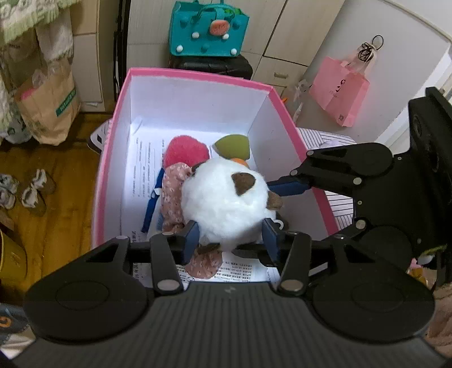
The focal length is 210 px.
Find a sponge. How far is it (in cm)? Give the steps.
Location: (234, 146)
Opposite edges: (214, 145), (249, 147)
Size in pixels = sqrt((249 - 214)^2 + (147 - 145)^2) = 35 px
True size ≈ 5.3 cm
Depth = focal length * true size / size in pixels = 210 * 5.3 / 35 = 31.8 cm
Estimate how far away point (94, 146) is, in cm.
35.8
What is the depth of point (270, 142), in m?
0.29
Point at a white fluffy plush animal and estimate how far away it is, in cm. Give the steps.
Location: (226, 197)
Opposite edges: (207, 243), (246, 167)
Size in pixels = sqrt((246 - 207)^2 + (243 - 167)^2) = 85 px
True size ≈ 6.7 cm
Depth = focal length * true size / size in pixels = 210 * 6.7 / 85 = 16.6 cm
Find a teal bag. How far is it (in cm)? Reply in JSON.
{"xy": [209, 30], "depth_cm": 65.7}
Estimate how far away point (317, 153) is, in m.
0.19
